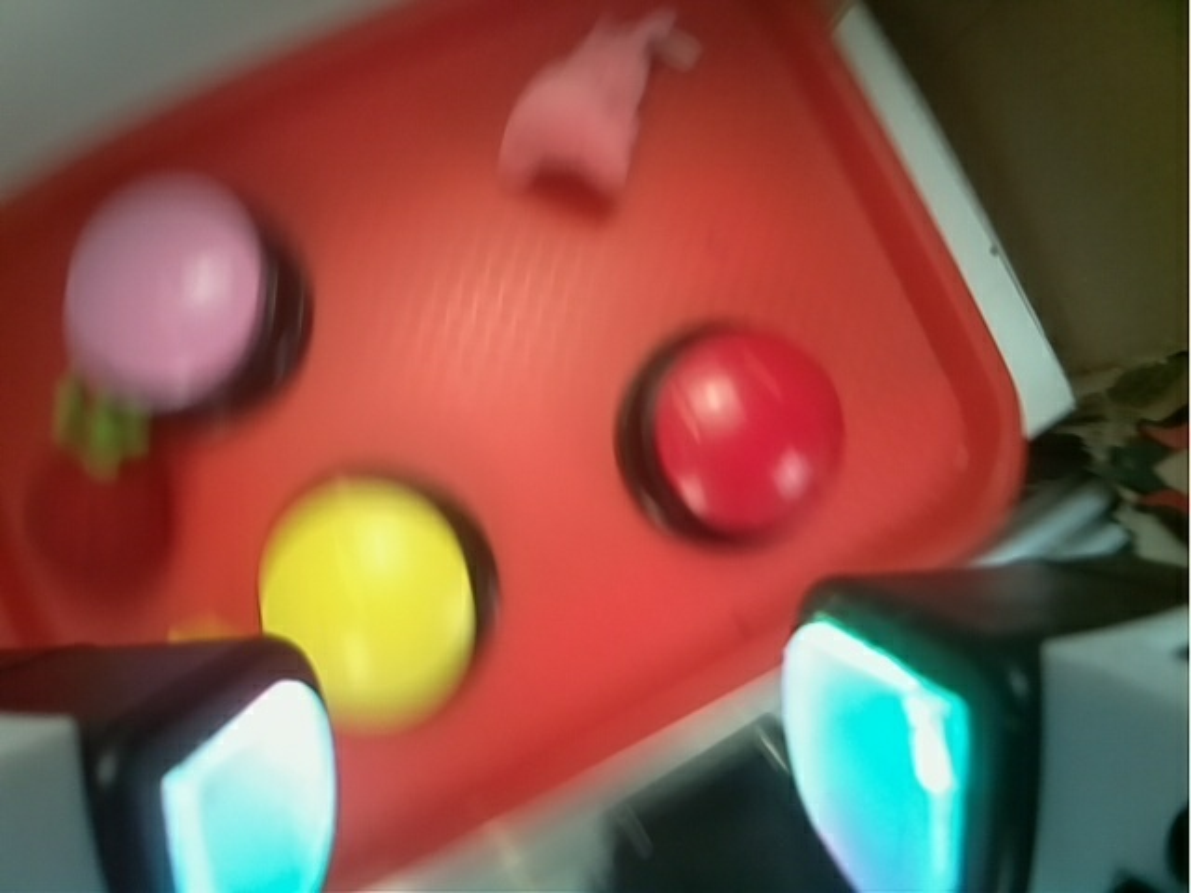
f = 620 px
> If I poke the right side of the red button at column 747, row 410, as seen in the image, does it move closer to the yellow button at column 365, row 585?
yes
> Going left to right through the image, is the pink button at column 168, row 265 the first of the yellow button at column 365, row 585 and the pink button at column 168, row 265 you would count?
yes
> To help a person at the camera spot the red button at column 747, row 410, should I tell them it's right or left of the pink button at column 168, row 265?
right
